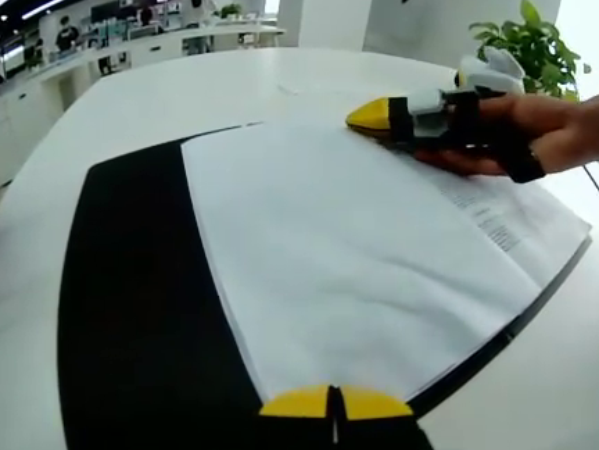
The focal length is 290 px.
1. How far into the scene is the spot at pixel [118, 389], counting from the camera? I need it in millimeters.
106 mm
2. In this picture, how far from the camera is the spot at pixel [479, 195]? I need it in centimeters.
23.0 cm
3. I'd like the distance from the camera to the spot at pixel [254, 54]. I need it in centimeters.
75.3 cm
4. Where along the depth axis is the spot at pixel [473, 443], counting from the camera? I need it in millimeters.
90 mm
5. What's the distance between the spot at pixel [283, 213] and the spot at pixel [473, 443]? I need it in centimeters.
18.2 cm
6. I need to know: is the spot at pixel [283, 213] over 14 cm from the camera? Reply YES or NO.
YES
